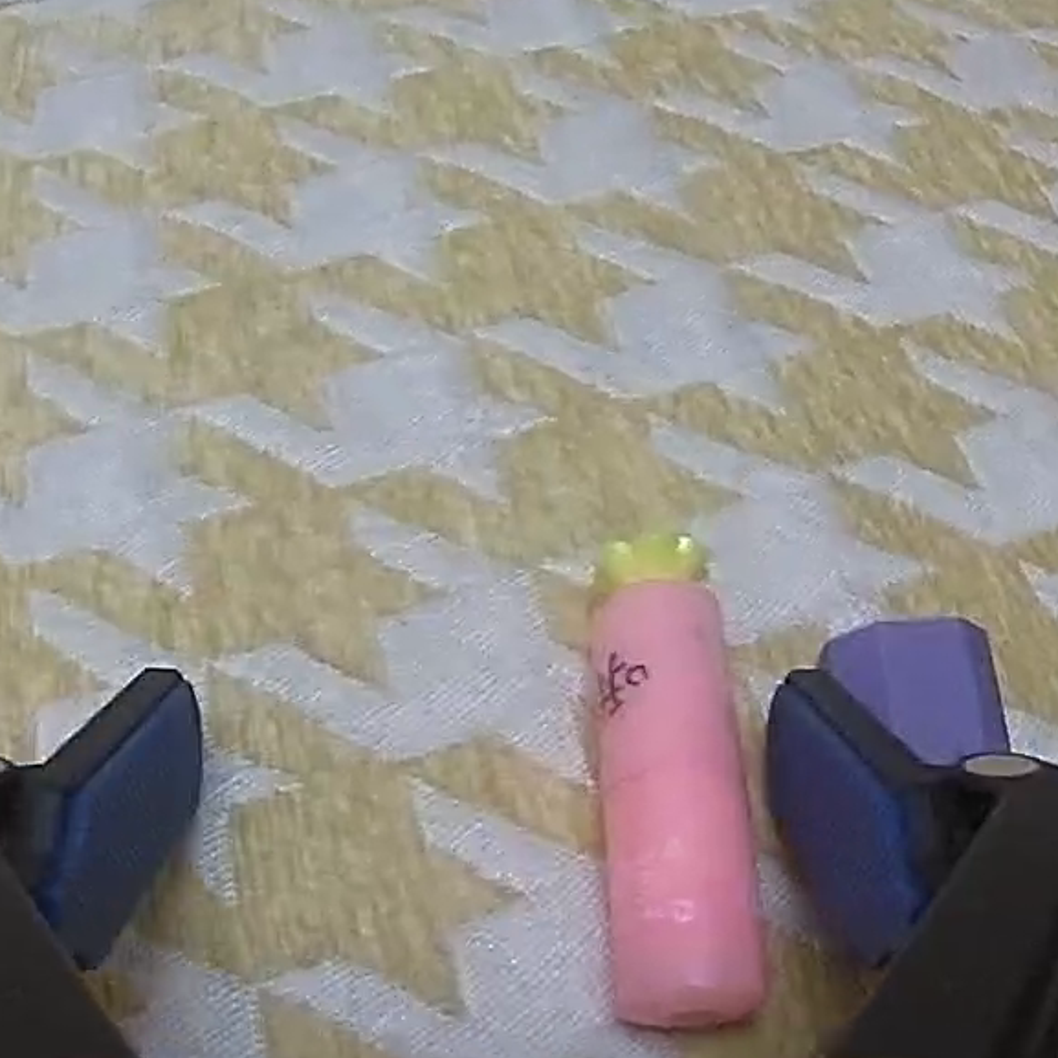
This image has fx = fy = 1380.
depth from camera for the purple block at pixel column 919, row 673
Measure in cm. Roughly 15 centimetres.
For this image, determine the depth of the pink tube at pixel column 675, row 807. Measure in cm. Roughly 15 centimetres.
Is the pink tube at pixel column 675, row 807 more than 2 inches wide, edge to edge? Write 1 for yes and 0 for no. 0
